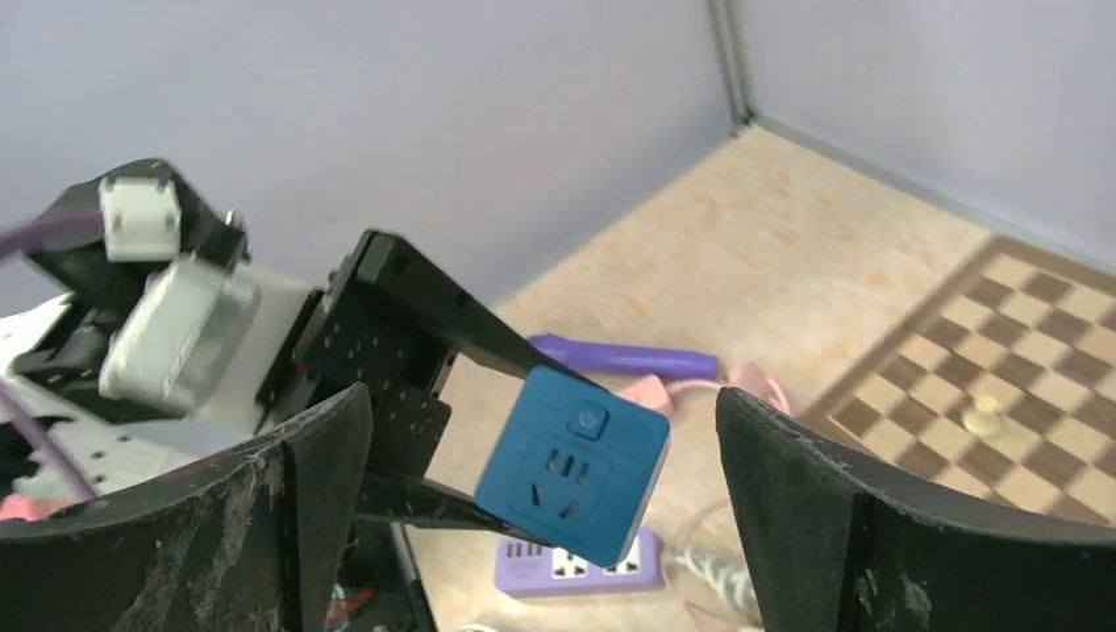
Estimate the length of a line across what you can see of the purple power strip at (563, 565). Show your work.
True size ≈ 15.8 cm
Endpoints: (496, 571), (659, 557)
Size in the image = √((659 - 496)² + (571 - 557)²) = 164 px
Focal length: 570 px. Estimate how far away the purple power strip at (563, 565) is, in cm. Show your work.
Distance = focal length × true size / size in the image = 570 × 15.8 / 164 = 54.9 cm
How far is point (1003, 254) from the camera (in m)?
0.546
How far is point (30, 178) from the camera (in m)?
0.563
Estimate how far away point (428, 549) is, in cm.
62.4
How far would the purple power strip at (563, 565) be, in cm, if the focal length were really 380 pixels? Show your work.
Distance = focal length × true size / size in the image = 380 × 15.8 / 164 = 36.6 cm
